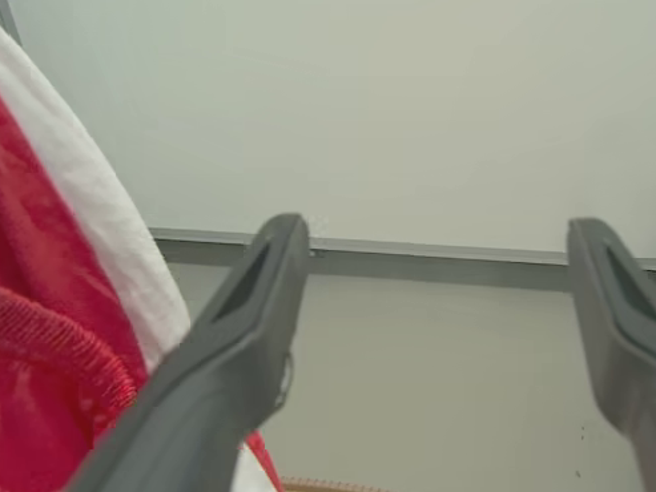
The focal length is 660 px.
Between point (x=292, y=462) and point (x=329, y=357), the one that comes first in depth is point (x=292, y=462).
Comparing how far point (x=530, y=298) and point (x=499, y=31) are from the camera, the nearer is point (x=499, y=31).
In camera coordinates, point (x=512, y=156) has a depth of 82.1 cm.
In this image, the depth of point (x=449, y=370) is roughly 82.4 cm.
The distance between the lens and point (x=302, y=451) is 76.5 cm.
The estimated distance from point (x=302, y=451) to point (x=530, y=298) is 38.0 cm.
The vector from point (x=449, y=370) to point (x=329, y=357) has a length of 16.1 cm.
